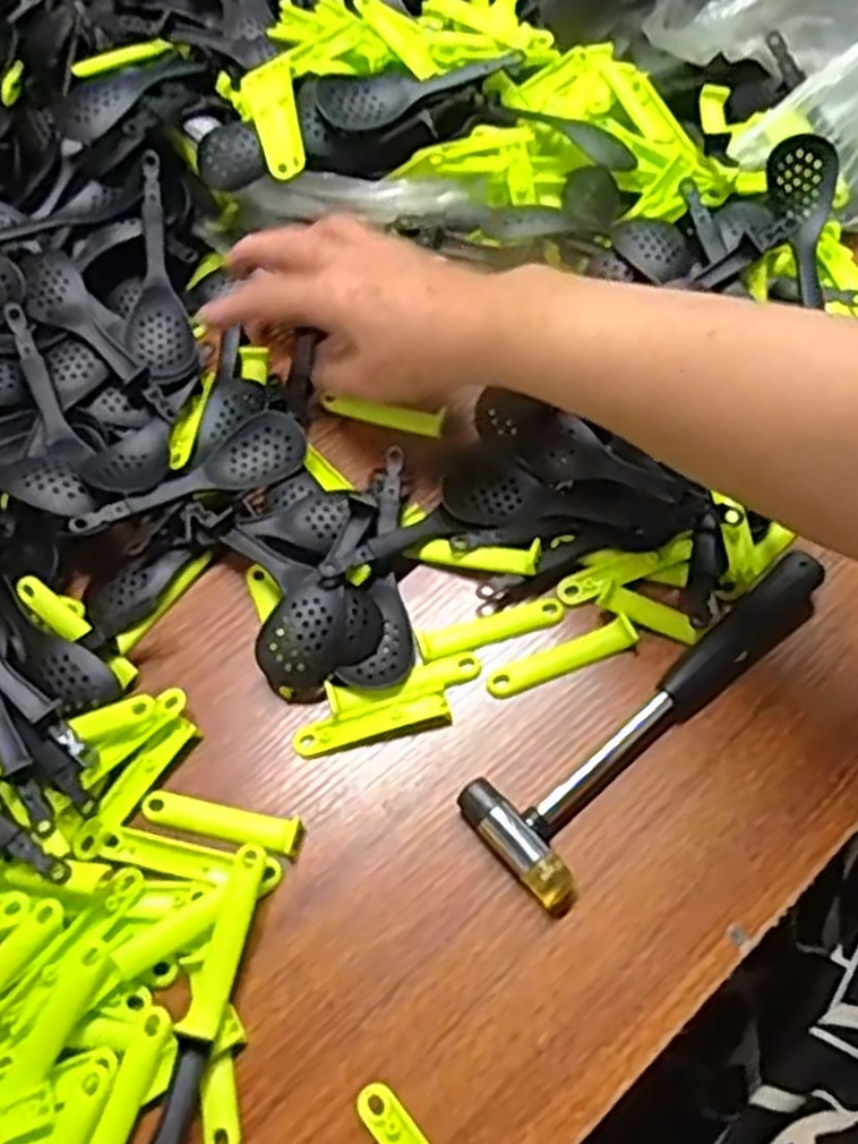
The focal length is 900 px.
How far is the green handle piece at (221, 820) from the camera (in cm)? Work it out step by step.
Edges: (142, 802), (300, 840)
Real size across the view: about 7.5 cm
Apparent size = sqrt((300 - 142)^2 + (840 - 802)^2) = 163 px
Depth = focal length * real size / apparent size = 900 * 7.5 / 163 = 41.4 cm
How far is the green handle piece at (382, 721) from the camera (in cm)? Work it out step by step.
Edges: (293, 745), (448, 705)
Real size across the view: about 7.7 cm
Apparent size = sqrt((448 - 293)^2 + (745 - 705)^2) = 160 px
Depth = focal length * real size / apparent size = 900 * 7.7 / 160 = 43.3 cm
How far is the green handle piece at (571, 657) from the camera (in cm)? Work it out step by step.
Edges: (487, 691), (633, 626)
Real size across the view: about 7.9 cm
Apparent size = sqrt((633 - 487)^2 + (691 - 626)^2) = 160 px
Depth = focal length * real size / apparent size = 900 * 7.9 / 160 = 44.4 cm
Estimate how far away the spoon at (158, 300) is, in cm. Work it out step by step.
Edges: (145, 152), (189, 375)
Real size across the view: about 13.2 cm
Apparent size = sqrt((189 - 145)^2 + (375 - 152)^2) = 227 px
Depth = focal length * real size / apparent size = 900 * 13.2 / 227 = 52.3 cm
